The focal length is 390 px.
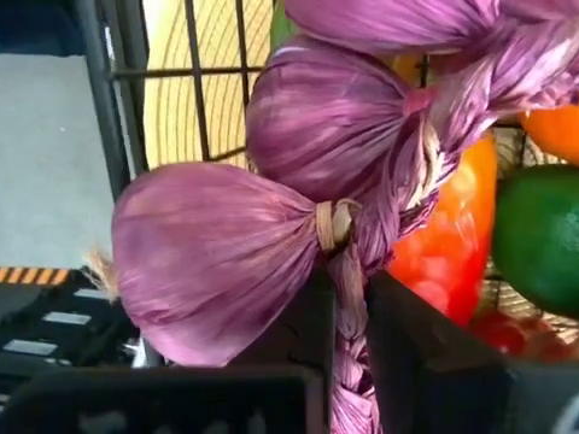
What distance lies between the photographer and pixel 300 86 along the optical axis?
115mm

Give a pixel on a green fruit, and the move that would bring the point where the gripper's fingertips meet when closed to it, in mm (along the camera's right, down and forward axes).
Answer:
(575, 235), offset (94, -11, 35)

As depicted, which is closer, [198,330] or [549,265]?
[198,330]

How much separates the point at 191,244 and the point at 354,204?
0.047 metres

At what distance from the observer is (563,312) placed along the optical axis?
0.507ft

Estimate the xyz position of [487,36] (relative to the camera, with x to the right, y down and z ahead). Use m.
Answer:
(0.054, -0.049, 0.103)

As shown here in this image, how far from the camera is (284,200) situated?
109mm

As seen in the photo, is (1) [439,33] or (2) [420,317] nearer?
(2) [420,317]

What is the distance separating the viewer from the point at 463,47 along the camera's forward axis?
0.352ft

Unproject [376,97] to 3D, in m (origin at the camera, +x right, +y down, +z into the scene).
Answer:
(0.025, -0.034, 0.110)

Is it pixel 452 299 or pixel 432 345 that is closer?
pixel 432 345

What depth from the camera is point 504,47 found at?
0.319ft

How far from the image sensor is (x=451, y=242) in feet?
0.420

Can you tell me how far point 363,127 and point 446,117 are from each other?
25mm

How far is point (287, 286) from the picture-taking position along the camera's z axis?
4.04 inches

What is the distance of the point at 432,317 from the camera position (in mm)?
72

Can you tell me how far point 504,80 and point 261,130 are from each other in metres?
0.067

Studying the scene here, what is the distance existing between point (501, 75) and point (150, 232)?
0.337ft
